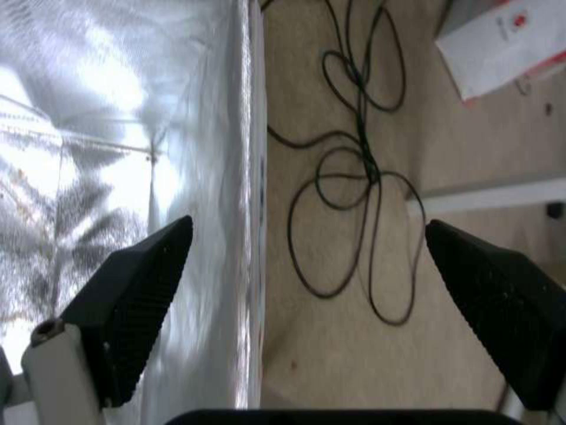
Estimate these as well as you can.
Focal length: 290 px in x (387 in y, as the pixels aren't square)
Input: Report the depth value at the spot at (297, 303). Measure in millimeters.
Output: 496
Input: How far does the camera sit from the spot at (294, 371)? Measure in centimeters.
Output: 48.1
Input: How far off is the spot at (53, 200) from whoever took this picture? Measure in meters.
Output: 0.320
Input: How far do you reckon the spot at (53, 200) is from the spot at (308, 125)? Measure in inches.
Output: 15.7
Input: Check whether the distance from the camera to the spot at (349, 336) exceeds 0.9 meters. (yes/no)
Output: no
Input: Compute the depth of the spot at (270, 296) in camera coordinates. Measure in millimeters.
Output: 468
